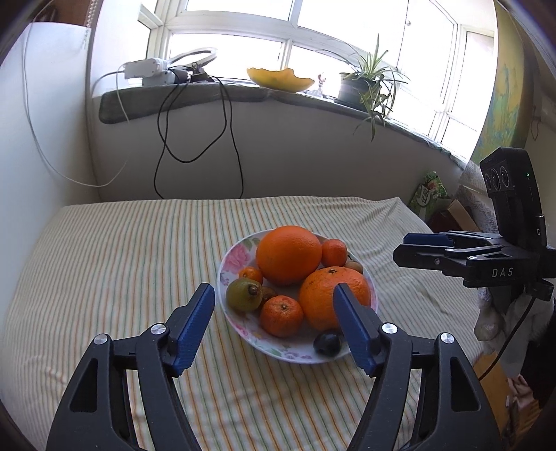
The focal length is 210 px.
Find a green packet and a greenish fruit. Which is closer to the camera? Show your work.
Green packet: at (429, 198), depth ~ 70.8 cm
Greenish fruit: at (244, 293), depth ~ 17.3 cm
Compare the depths: 17.3 < 70.8
Closer: greenish fruit
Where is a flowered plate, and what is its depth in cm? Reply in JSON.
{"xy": [296, 349], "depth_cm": 16.5}
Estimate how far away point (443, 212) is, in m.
0.685
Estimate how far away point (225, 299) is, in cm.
18.5
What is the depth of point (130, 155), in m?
0.410
